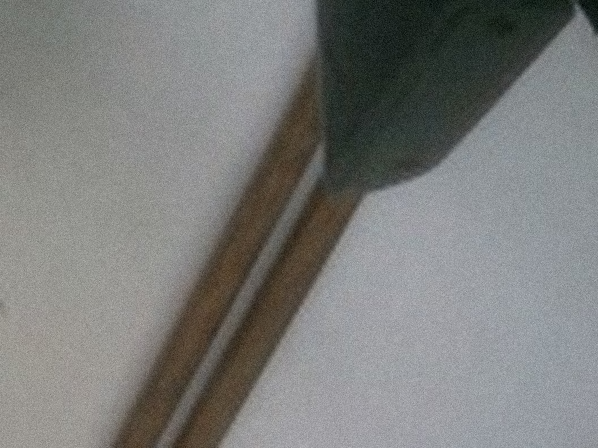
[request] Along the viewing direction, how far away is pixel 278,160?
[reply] Approximately 14.8 centimetres.
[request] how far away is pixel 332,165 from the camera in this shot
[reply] Looks like 9.5 centimetres.
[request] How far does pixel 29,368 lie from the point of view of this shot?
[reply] That's 15.0 centimetres.
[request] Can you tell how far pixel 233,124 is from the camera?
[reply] Maybe 14.7 centimetres.
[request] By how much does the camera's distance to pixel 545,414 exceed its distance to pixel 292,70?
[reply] Pixel 545,414 is 2.3 centimetres farther back.
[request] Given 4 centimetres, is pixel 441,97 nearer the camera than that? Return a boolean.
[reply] false
